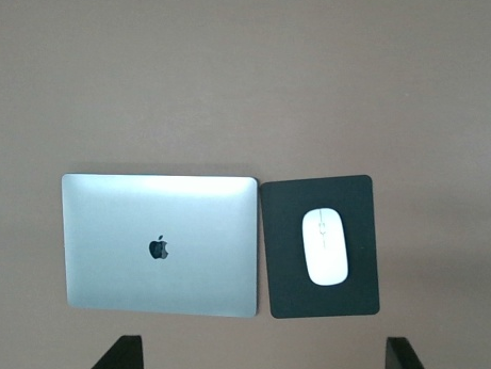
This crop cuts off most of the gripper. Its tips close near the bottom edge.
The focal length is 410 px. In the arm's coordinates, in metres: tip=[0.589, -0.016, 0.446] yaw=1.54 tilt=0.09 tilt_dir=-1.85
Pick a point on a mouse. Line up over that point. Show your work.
Mouse: pixel (323, 226)
Where the gripper would land: (310, 225)
Error right in the image: about 0.019 m
Error up in the image: about -0.001 m
Image right, in the arm's axes = (cos(yaw), sin(yaw)) = (cos(1.54), sin(1.54)) = (0.031, 1.000)
Image up, in the arm's axes = (-sin(yaw), cos(yaw)) = (-1.000, 0.031)
Move = error right * image right + error up * image up = 0.019 * (0.031, 1.000) + (-0.001) * (-1.000, 0.031) = (0.002, 0.019) m
New position = tip + move = (0.589, -0.016) + (0.002, 0.019) = (0.591, 0.003) m
Length of the move = sqrt(0.002^2 + 0.019^2) = 0.019 m
Lined up before moving (within 0.02 m)? 0.019 < 0.02, so yes
